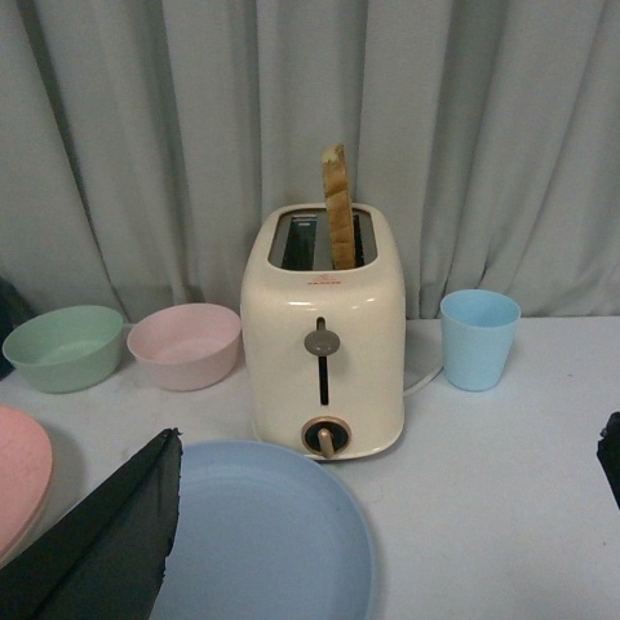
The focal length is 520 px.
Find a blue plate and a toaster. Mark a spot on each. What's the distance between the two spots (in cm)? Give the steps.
Blue plate: at (271, 543), depth ~ 37.1 cm
Toaster: at (323, 328), depth ~ 36.3 cm
Offset in the image plane ~ 16.0 cm
Depth offset = 37.1 - 36.3 = 0.8 cm
Straight-line distance = sqrt(offset in the image plane**2 + depth offset**2) = sqrt(16.0**2 + 0.8**2) = 16.0 cm
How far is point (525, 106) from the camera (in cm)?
47.7
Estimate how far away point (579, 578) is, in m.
0.350
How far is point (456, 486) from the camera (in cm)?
41.8
